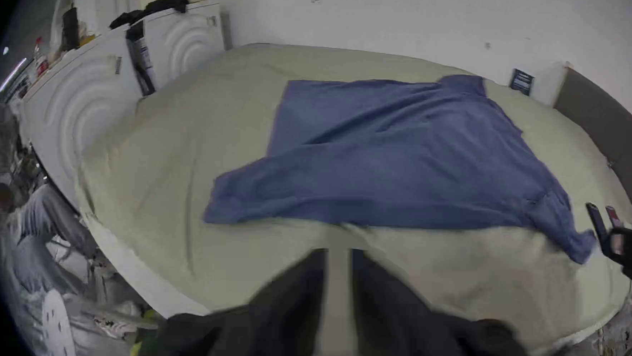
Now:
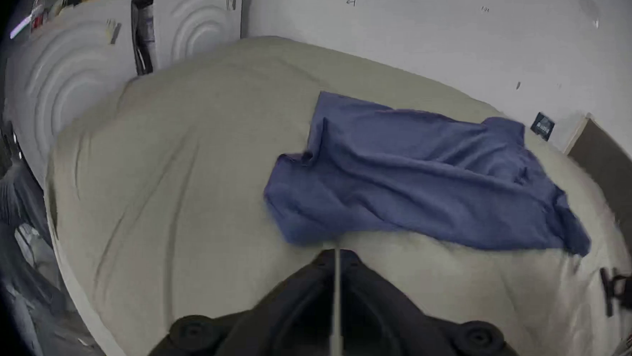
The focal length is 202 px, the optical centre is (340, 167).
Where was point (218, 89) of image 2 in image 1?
[212, 93]
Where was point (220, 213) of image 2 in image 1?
[219, 159]
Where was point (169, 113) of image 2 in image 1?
[179, 116]
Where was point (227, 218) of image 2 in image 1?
[223, 161]
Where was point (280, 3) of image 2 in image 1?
[255, 13]
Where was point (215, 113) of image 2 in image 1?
[212, 109]
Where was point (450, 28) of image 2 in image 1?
[409, 5]
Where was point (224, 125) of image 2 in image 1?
[219, 114]
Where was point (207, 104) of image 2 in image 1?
[206, 104]
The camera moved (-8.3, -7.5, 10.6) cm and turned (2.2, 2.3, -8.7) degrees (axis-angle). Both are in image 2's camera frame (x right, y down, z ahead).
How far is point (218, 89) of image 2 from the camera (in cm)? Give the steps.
In image 1: (212, 93)
Lens distortion: too large to triangulate
Depth ≈ 34.9 cm
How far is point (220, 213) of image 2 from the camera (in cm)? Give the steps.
In image 1: (219, 159)
Lens distortion: too large to triangulate
Depth ≈ 16.9 cm
